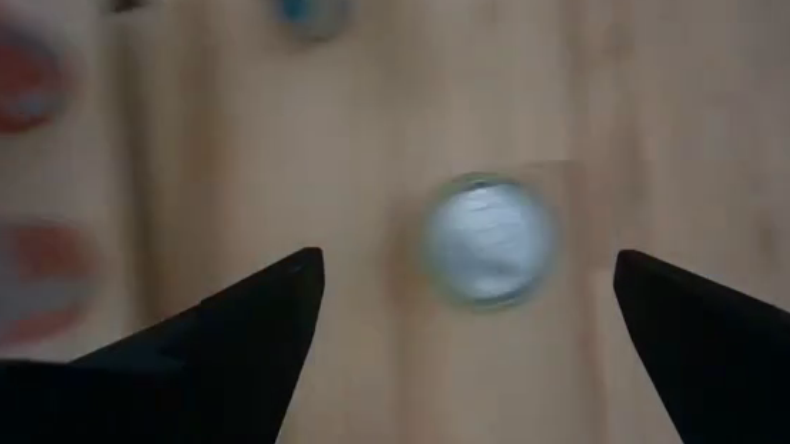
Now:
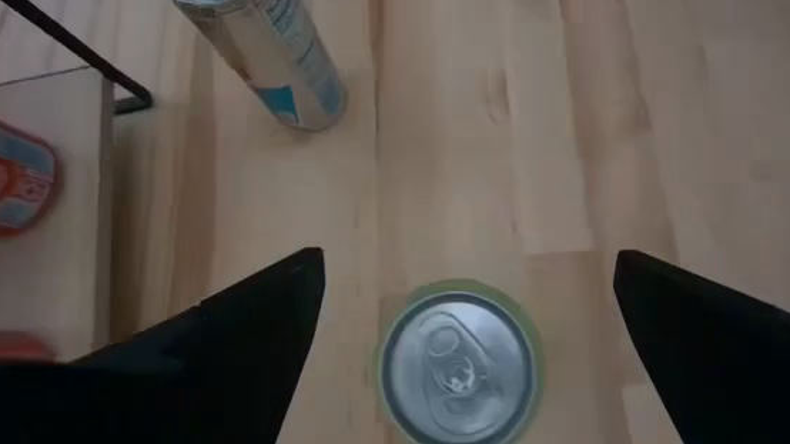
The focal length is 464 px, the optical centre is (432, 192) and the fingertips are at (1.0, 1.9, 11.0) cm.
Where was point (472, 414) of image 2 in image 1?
[497, 275]
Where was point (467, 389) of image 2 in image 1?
[492, 256]
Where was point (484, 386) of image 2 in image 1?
[505, 253]
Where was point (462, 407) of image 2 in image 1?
[489, 269]
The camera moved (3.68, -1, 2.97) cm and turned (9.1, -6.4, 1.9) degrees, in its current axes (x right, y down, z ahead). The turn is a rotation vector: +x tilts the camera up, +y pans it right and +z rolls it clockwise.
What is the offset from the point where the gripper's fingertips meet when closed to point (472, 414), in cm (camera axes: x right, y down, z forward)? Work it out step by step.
In image 1: (497, 275)
Lens distortion: small
Corrected for the turn = (497, 275) rotated by (-9.1, 6.4, -1.9) degrees = (559, 354)
Parallax in x = 559 − 472 = 87 px
Pixels from centre = 559 − 432 = 127 px
Depth = (focal length × move right − pixels from centre × move ahead) / parallax = (464 × 3.68 − 127 × 2.97) / 87 = (1707.52 − 377.19) / 87 = 1330.33 / 87 = 15.3 cm
Right of the camera = (x − centre x) × depth / focal length = (472 − 432) × 15.3 / 464 = 1.3 cm
Down from the camera = (y − centre y) × depth / focal length = (414 − 192) × 15.3 / 464 = 7.3 cm
From the fingertips = (right, down, depth) − fingertips = (1.3, 7.3, 15.3) − (1.0, 1.9, 11.0) = (0.3, 5.4, 4.3) cm
Between the fingers? no
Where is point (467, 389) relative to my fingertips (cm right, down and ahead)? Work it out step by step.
In image 1: (492, 256)
Lens distortion: small
Corrected for the turn = (492, 256) rotated by (-9.1, 6.4, -1.9) degrees = (552, 333)
Parallax in x = 552 − 467 = 85 px
Pixels from centre = 552 − 432 = 120 px
Depth = (focal length × move right − pixels from centre × move ahead) / parallax = (464 × 3.68 − 120 × 2.97) / 85 = (1707.52 − 356.4) / 85 = 1351.12 / 85 = 15.9 cm
Right of the camera = (x − centre x) × depth / focal length = (467 − 432) × 15.9 / 464 = 1.2 cm
Down from the camera = (y − centre y) × depth / focal length = (389 − 192) × 15.9 / 464 = 6.8 cm
From the fingertips = (right, down, depth) − fingertips = (1.2, 6.8, 15.9) − (1.0, 1.9, 11.0) = (0.2, 4.9, 4.9) cm
Between the fingers? no
